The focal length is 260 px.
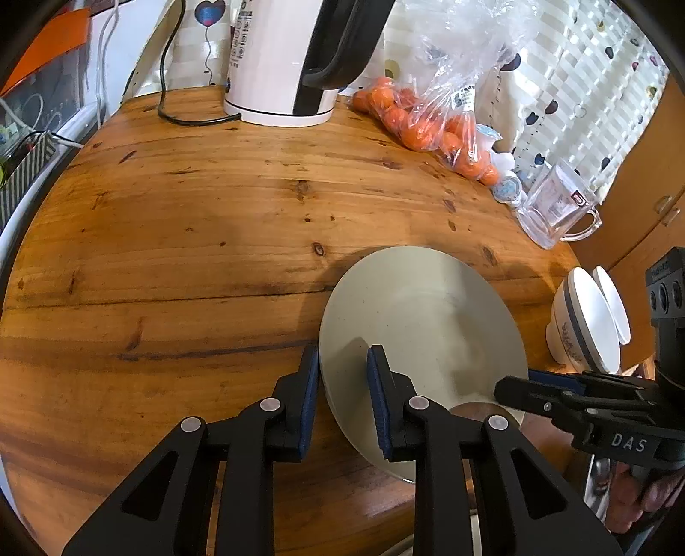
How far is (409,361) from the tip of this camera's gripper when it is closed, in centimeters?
4.5

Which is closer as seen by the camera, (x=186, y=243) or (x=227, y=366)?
(x=227, y=366)

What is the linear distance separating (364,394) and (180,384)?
92mm

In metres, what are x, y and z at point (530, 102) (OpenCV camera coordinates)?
(0.399, -0.386, 0.337)

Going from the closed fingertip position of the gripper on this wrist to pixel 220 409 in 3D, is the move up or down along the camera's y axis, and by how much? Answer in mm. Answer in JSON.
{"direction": "down", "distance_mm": 24}

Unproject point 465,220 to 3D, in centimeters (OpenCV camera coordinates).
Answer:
(13.3, -7.1, 25.2)

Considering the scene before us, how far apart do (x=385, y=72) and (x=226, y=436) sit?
508 millimetres

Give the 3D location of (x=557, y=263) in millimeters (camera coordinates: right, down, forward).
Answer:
(324, -35, 294)

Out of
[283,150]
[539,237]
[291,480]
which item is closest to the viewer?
[291,480]

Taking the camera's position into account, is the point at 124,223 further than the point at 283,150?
No

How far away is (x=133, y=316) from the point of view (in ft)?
0.372

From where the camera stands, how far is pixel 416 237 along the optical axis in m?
0.210

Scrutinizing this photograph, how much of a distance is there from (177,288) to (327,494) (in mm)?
137

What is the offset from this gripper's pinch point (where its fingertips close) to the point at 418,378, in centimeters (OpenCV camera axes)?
(4.6, 1.9, 1.2)

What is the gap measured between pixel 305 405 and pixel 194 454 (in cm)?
4.0

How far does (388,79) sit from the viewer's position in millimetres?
294

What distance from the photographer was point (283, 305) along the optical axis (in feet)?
0.477

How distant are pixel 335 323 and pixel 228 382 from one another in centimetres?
6.2

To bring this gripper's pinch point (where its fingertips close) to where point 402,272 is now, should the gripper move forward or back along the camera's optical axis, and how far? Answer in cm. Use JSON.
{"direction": "forward", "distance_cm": 3.8}

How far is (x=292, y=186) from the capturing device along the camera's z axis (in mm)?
199

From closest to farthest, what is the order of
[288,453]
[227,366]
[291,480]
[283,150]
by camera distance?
[288,453], [291,480], [227,366], [283,150]

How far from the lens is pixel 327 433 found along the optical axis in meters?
0.116

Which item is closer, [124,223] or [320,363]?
[320,363]

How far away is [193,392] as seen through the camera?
0.350 ft

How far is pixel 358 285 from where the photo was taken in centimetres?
14.9

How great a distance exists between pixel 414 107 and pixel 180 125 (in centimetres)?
28.4

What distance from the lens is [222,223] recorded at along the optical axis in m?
0.162
